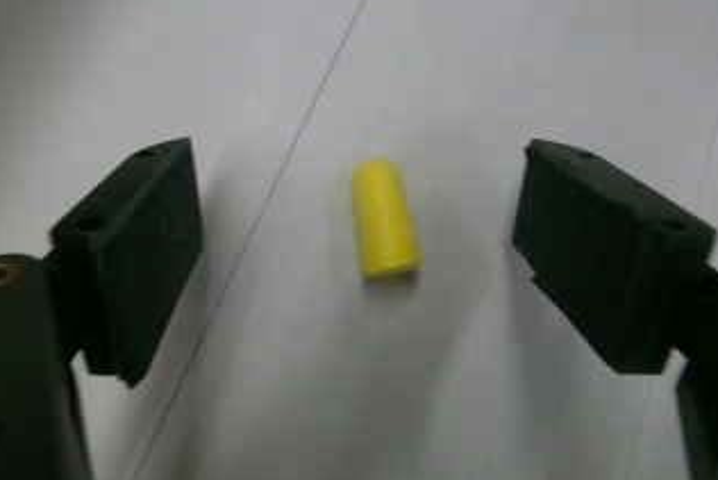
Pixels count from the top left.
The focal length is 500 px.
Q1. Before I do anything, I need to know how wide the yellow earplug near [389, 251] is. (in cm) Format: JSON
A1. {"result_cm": 1.0}

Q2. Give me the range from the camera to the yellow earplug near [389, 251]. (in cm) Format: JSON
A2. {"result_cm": 9.8}

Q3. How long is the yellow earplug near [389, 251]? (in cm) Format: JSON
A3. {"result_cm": 2.5}

